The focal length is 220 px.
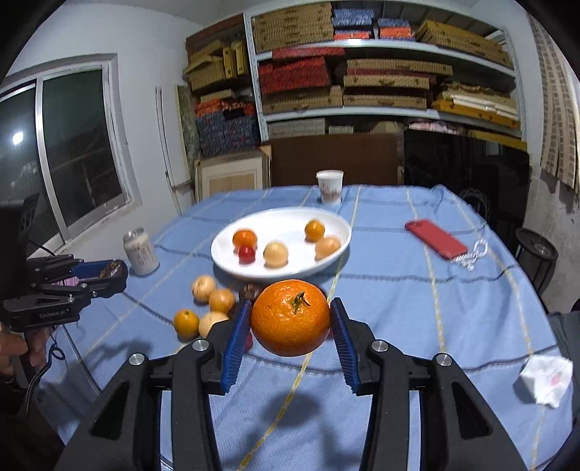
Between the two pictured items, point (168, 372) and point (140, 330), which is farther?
point (140, 330)

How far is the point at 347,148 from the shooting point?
1261mm

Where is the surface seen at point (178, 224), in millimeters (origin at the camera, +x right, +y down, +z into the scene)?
(-335, -68, 602)

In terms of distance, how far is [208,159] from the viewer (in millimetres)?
1545

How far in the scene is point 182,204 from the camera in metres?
1.601

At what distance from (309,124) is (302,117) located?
0.223 ft

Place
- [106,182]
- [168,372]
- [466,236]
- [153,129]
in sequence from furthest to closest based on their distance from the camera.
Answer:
[153,129], [106,182], [466,236], [168,372]

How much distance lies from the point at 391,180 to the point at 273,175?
784 millimetres

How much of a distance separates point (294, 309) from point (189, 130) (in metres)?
1.890

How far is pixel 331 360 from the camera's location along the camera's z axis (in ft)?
0.715

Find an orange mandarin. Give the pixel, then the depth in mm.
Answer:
(291,317), 106 mm

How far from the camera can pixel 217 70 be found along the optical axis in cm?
123.9

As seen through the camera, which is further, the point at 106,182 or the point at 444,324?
the point at 106,182

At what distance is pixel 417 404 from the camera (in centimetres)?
14.3

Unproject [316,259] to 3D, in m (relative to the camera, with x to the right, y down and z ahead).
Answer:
(0.042, 0.020, 0.371)

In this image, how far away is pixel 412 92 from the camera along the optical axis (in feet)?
3.188

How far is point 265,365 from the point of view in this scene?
0.730 ft

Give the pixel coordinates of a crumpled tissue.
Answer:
(546, 377)

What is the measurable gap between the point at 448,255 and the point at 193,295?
1.426 feet
